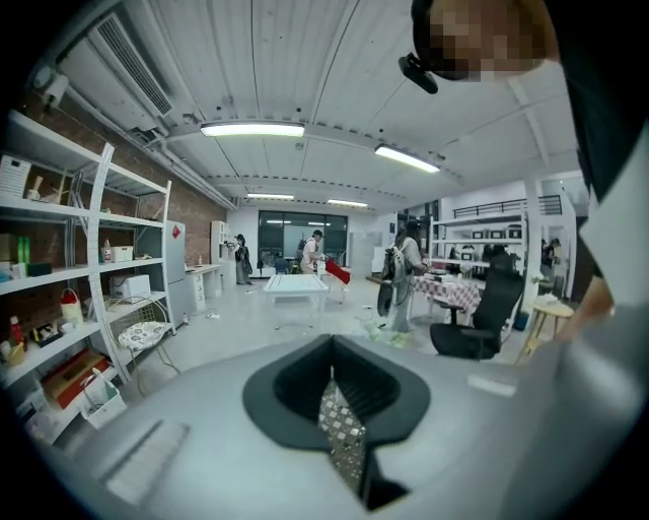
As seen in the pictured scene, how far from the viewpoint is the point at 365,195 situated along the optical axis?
4162 millimetres

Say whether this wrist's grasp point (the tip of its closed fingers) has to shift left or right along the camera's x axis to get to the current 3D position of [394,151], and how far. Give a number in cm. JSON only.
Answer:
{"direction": "right", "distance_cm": 88.3}

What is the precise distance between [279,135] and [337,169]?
1.450 meters

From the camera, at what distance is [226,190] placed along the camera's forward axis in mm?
3819

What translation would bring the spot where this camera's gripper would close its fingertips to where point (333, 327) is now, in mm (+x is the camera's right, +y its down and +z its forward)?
(46, 966, 2093)

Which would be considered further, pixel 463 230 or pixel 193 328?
pixel 463 230

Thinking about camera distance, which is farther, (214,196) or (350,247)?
(350,247)

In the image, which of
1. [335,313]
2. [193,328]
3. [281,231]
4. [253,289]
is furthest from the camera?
[281,231]

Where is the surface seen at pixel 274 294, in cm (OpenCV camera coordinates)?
(-50.4, 30.9, 133.5)

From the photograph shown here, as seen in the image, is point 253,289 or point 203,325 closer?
point 203,325

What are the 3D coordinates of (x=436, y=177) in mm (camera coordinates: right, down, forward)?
(2410, -1873, 2791)

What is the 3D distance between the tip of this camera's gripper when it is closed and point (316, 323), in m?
2.423

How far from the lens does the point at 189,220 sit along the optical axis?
8.800 ft

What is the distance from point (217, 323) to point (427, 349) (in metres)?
3.021

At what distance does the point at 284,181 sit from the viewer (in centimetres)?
353.9

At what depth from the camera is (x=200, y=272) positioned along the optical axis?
244.8cm

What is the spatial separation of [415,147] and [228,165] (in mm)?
3612

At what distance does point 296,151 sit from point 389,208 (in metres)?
3.736

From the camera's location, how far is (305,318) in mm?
2482

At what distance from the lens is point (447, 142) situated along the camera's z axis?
1680 mm

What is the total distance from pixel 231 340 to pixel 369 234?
5173 mm

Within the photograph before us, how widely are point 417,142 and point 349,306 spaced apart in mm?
3214

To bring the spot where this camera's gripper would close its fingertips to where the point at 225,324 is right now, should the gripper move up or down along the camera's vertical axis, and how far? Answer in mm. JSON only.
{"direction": "down", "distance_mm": 956}

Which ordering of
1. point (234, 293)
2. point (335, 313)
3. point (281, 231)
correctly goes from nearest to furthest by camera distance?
point (335, 313) → point (234, 293) → point (281, 231)

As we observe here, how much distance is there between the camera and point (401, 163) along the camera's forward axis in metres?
2.557

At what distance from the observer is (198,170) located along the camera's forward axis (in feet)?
8.286

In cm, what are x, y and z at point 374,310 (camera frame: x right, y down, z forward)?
(88.1, 97.9, 284.5)
